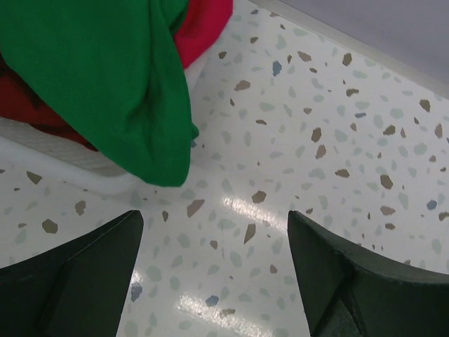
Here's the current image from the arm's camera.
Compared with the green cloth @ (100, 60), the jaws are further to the right in the image.
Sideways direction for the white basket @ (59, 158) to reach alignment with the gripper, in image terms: right.
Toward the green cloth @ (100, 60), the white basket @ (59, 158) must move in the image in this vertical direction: up.
